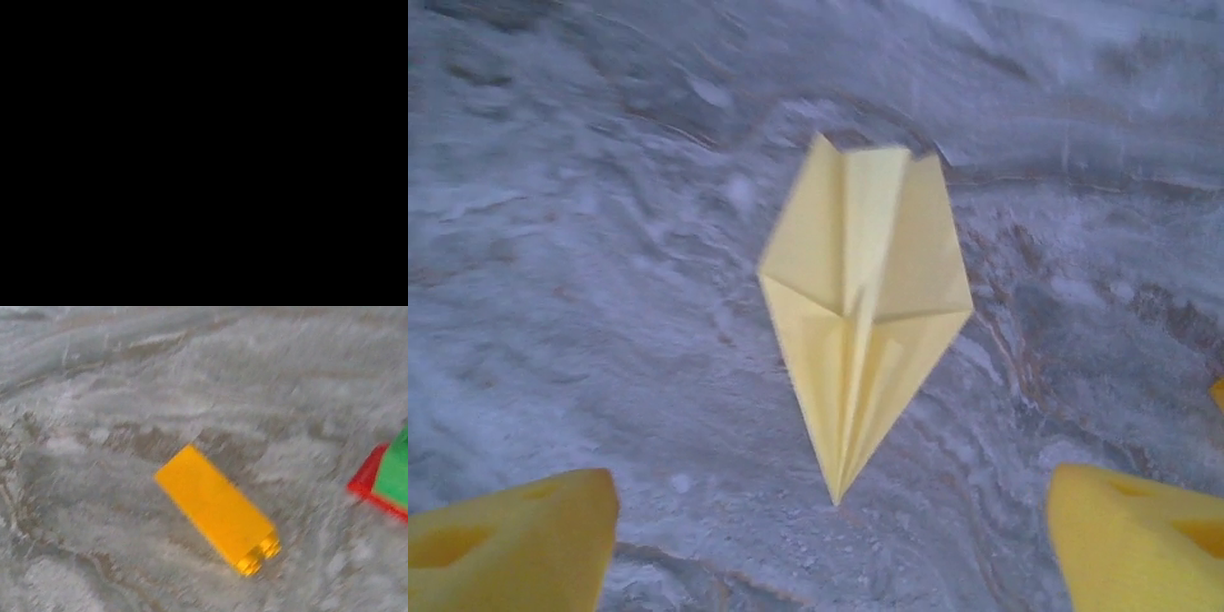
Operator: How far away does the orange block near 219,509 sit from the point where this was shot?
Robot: 25.3cm from the camera.
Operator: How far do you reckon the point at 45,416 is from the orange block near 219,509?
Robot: About 18.8cm.
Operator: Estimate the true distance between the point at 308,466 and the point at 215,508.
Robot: Somewhere around 7.1cm.
